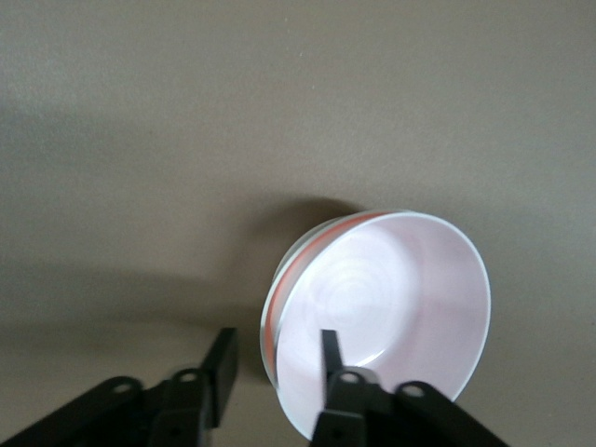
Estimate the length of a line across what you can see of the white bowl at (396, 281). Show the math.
Real size ~ 12.1 cm
Edges: (262, 345), (488, 284)
Size in pixels = sqrt((488 - 262)**2 + (345 - 284)**2) = 234 px
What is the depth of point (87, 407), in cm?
10.0
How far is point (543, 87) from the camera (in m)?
0.220
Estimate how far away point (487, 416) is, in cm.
25.5
